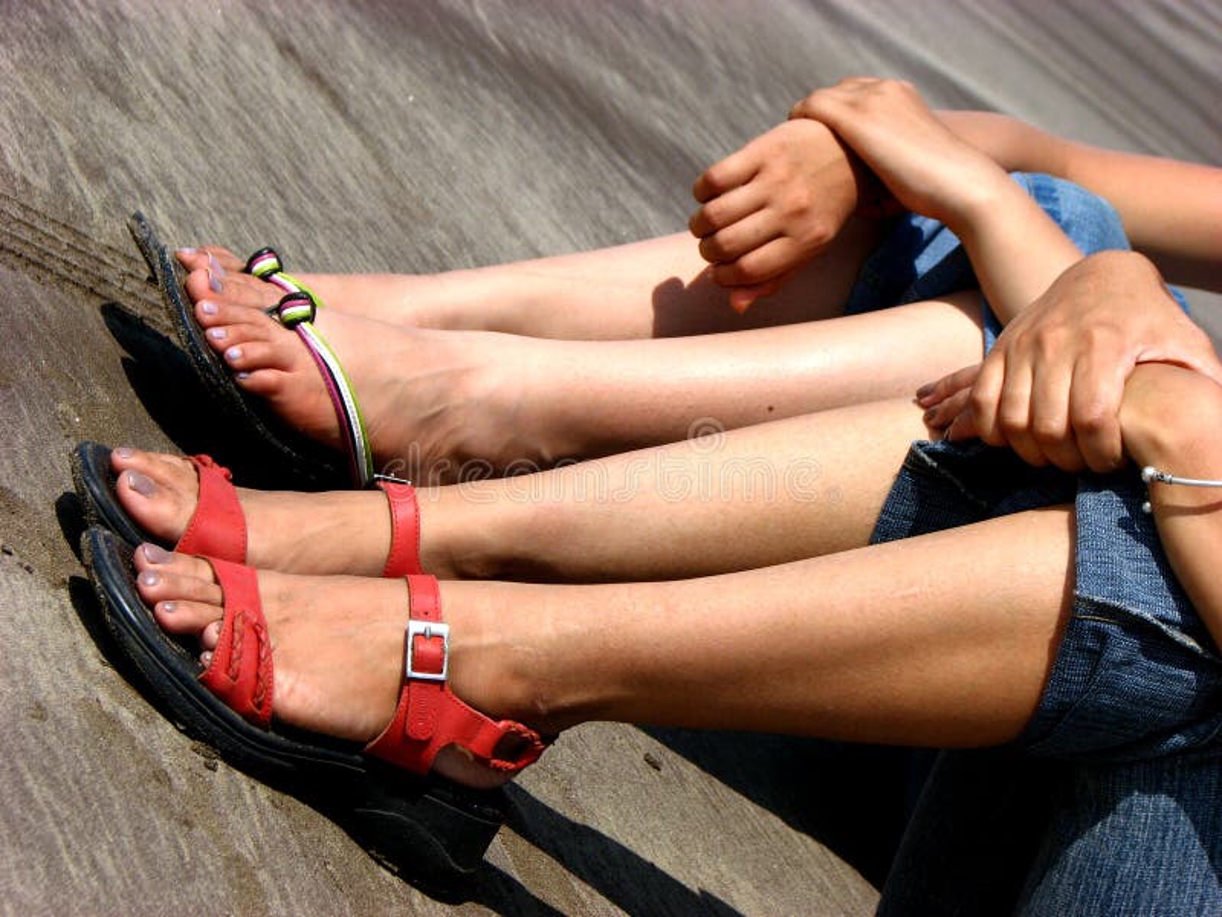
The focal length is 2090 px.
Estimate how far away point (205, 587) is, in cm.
92.7
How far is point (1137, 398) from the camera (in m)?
0.895
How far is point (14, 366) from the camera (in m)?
1.027
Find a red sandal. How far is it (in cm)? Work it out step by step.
Position in the image: (316, 761)
Endpoints: (83, 555), (500, 826)
Size in pixels = sqrt((500 - 83)^2 + (826 - 555)^2) = 497 px
Actual size ≈ 22.0 cm
Distance from the camera = focal length * actual size / size in pixels = 2090 * 22.0 / 497 = 92.5 cm
